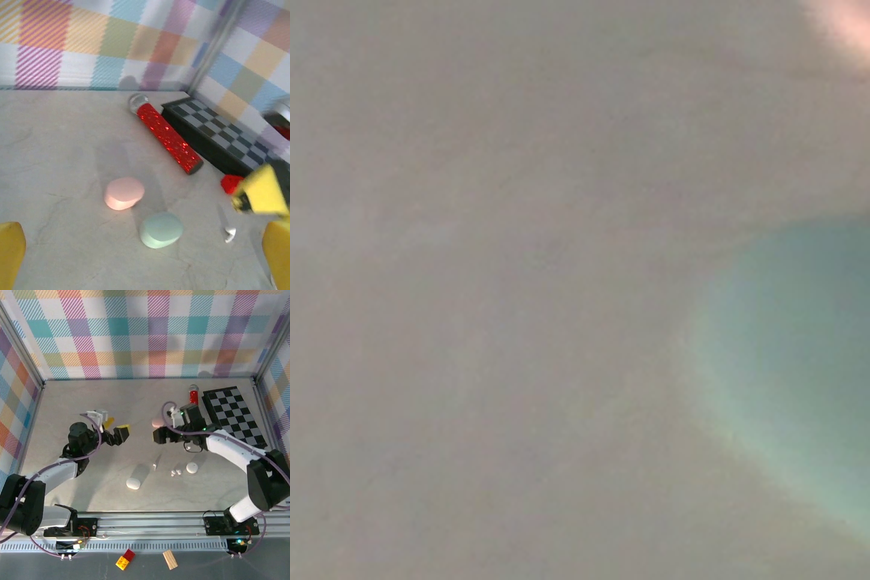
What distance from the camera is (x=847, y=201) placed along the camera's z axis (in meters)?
0.219

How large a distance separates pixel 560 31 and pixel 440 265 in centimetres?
5.3

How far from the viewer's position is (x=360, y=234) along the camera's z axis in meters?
0.248

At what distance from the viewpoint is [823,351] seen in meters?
0.187

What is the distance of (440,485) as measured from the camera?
22.7 cm

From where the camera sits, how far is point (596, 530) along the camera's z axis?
8.50 inches

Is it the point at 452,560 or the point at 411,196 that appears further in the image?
the point at 411,196

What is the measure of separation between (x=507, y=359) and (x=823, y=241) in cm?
6.6

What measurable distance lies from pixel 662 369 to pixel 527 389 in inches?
1.01

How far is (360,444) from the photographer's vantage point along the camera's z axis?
0.770ft

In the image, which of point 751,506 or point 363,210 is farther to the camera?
point 363,210

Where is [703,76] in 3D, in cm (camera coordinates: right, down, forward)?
(2.2, -4.0, 23.3)

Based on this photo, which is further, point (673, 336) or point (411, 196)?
point (411, 196)

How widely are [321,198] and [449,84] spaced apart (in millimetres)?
37

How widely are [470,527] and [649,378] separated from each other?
0.144ft

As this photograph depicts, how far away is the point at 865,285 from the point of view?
188mm

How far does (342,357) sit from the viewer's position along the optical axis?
24.1 centimetres

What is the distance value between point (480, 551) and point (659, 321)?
0.054m

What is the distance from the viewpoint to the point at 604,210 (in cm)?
23.2

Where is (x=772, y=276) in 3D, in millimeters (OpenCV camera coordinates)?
(29, -2, 193)

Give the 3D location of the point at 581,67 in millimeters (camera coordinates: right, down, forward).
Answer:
(0, -44, 242)
